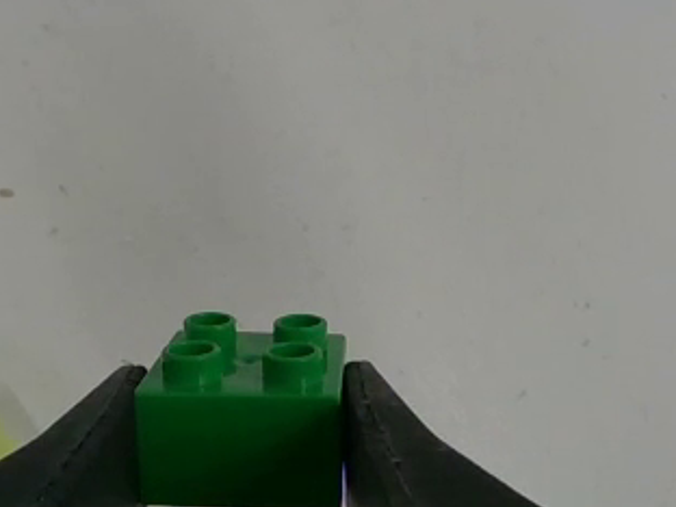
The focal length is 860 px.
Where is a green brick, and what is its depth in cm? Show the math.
Pixel: (237, 406)
Endpoints: (137, 407), (338, 413)
Apparent span = √((338 - 137)² + (413 - 407)²) = 201 px
True span ≈ 3.0 cm
Distance from the camera = focal length × true span / apparent span = 860 × 3.0 / 201 = 12.8 cm
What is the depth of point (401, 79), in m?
0.416
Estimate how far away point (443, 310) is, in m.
0.387
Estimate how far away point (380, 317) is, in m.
0.377
